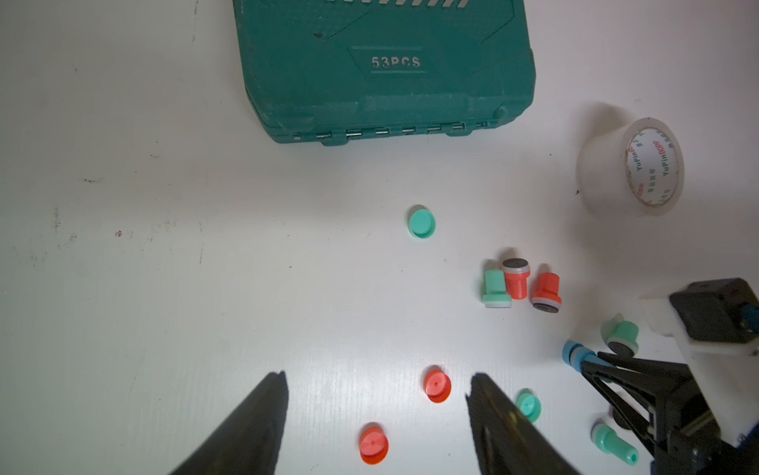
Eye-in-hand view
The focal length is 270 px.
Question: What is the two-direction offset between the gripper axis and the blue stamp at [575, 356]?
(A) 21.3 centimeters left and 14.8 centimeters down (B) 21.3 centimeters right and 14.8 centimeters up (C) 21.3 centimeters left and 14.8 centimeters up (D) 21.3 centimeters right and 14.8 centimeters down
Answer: D

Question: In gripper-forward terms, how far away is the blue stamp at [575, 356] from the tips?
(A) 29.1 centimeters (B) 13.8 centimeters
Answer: B

